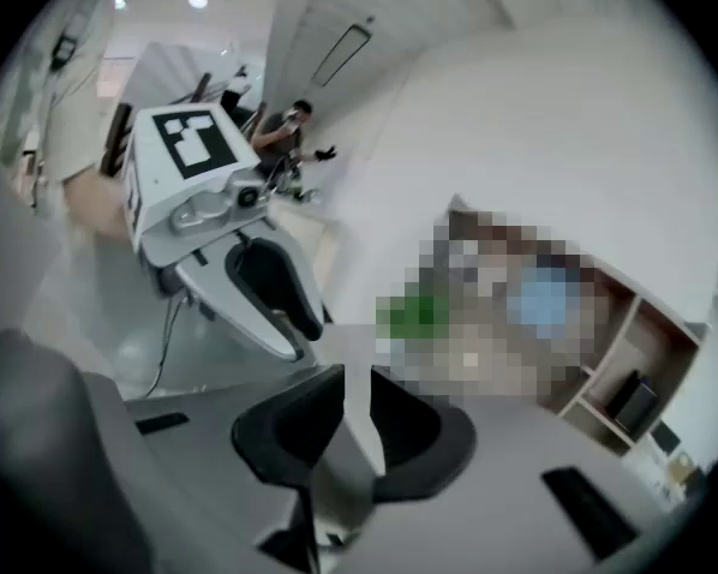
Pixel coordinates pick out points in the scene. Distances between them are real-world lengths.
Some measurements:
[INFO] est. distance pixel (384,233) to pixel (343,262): 43.3 cm
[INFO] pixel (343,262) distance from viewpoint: 135.1 cm
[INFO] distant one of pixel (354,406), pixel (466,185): Pixel (466,185)
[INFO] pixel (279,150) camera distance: 145.8 cm
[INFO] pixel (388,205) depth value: 103.8 cm
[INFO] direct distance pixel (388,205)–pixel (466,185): 48.4 cm
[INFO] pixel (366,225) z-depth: 118.9 cm
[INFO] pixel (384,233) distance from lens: 103.4 cm
